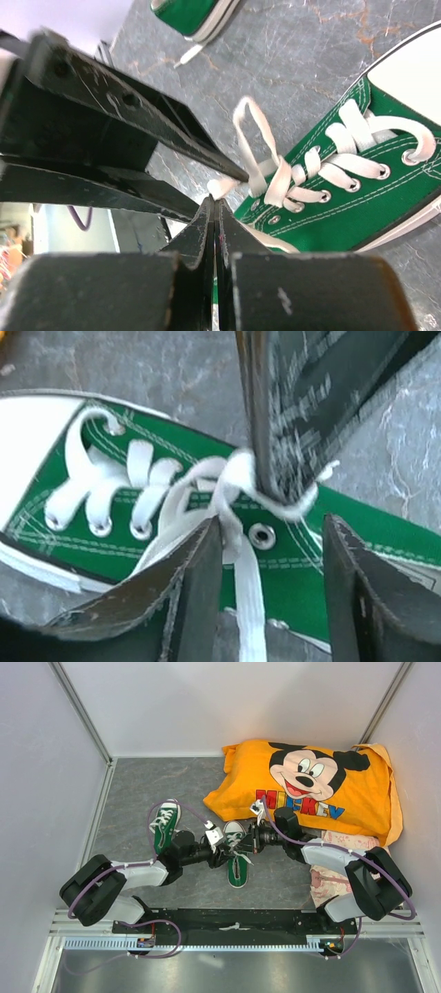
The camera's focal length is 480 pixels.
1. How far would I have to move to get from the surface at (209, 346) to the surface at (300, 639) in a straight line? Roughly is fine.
roughly 0.18 m
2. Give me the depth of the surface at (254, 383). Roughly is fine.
roughly 0.12 m
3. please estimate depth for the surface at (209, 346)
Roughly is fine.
roughly 0.29 m
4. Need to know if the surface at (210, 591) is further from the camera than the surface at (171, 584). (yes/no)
yes
